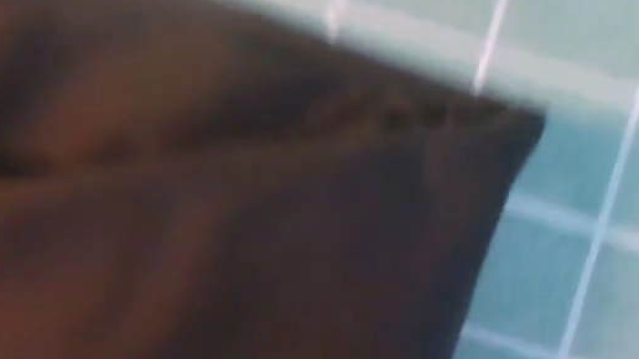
What's the distance from my viewpoint to the spot at (479, 348)?
[A] 13.1 inches
[B] 6.1 inches
[A]
Based on this photo, what's the distance between the spot at (479, 348) and the spot at (502, 119)?
[A] 5.3 inches
[B] 1.4 inches
[C] 2.7 inches
[C]
Check: the spot at (502, 119) nearer than 19 inches to camera?
[A] No
[B] Yes
[B]
what is distance of the spot at (510, 138) to the camera
[A] 28.5 inches
[B] 19.1 inches
[C] 12.8 inches
[C]
Measure the spot at (109, 149) to the spot at (114, 51), straight line.
[A] 1.2 inches
[B] 0.6 inches
[A]
Please report the distance between the lens and the spot at (109, 149).
[A] 46.0 inches
[B] 13.9 inches
[C] 20.7 inches
[D] 30.9 inches
[B]
